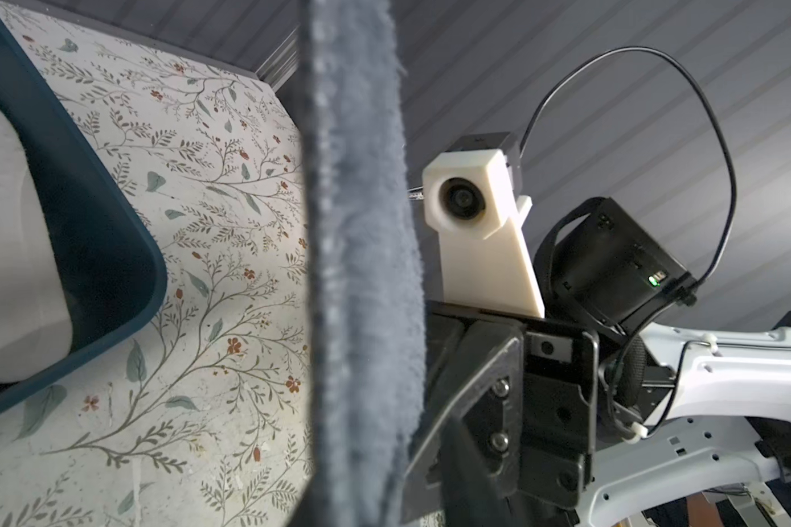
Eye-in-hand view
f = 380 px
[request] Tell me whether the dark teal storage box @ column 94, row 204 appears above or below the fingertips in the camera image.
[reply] Above
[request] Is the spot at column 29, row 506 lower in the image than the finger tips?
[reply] Yes
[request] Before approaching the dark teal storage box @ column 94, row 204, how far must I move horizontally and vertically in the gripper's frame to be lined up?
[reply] Left by 21.1 centimeters; down by 2.2 centimeters
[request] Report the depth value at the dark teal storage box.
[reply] Approx. 26.7 centimeters
